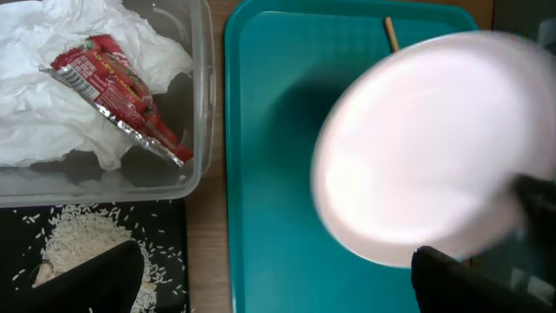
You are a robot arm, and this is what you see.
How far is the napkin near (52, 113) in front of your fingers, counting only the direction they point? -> 17.2 cm.
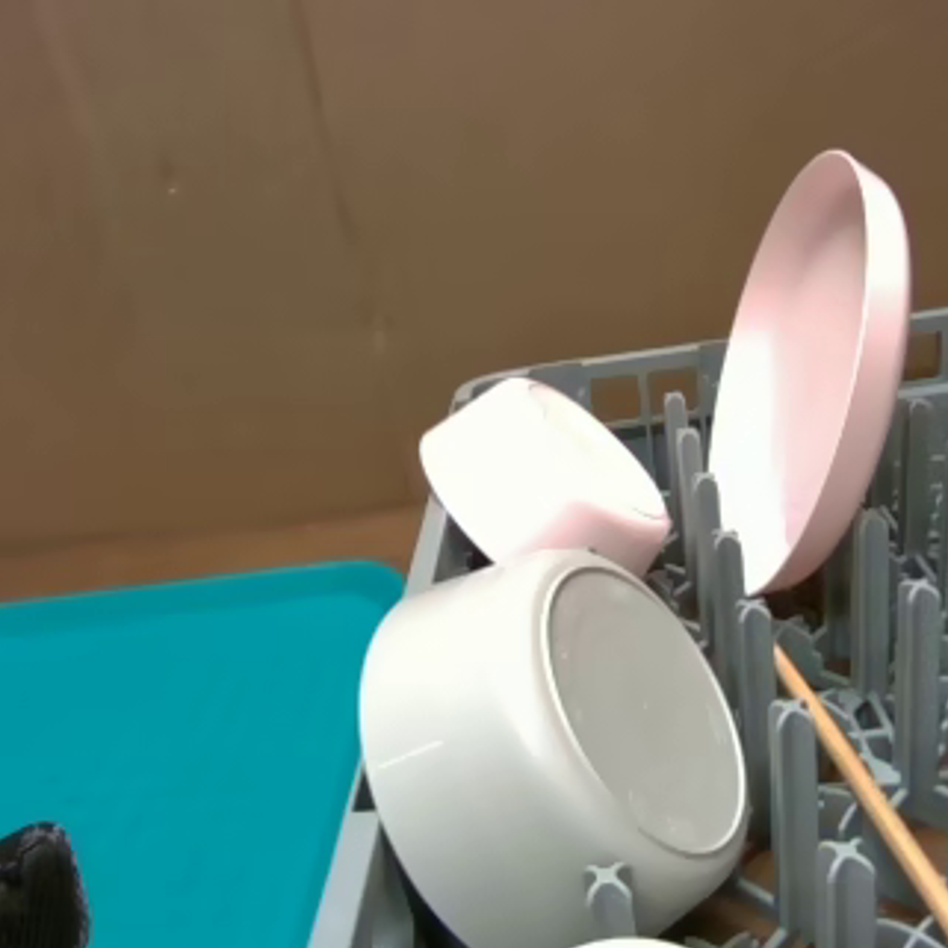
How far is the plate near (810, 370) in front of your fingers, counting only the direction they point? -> 34.4 cm.
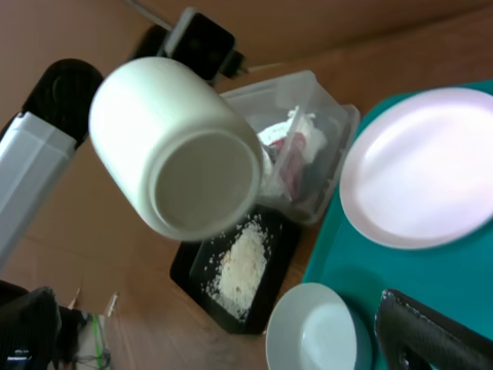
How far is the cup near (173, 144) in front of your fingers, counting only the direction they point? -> 4.1 cm.
